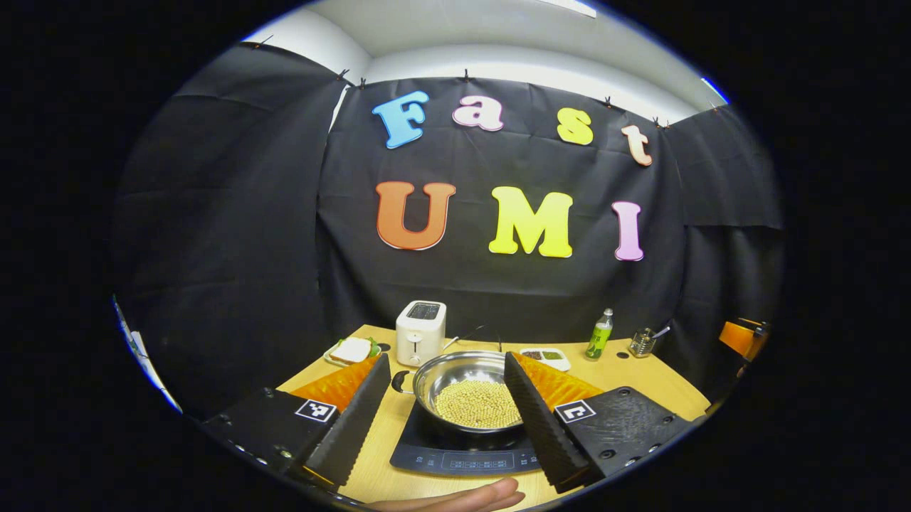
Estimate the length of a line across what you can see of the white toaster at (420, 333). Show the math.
Real span ≈ 13.0 cm
Opposite edges: (396, 333), (445, 333)
Apparent span = 445 - 396 = 49 px
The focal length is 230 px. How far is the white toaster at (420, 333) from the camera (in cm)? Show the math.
Depth = focal length × real span / apparent span = 230 × 13.0 / 49 = 61.0 cm
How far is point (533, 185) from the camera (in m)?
0.819
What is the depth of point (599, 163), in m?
0.765
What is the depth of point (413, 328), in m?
0.558
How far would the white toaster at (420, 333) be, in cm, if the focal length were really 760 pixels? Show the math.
Depth = focal length × real span / apparent span = 760 × 13.0 / 49 = 201.6 cm
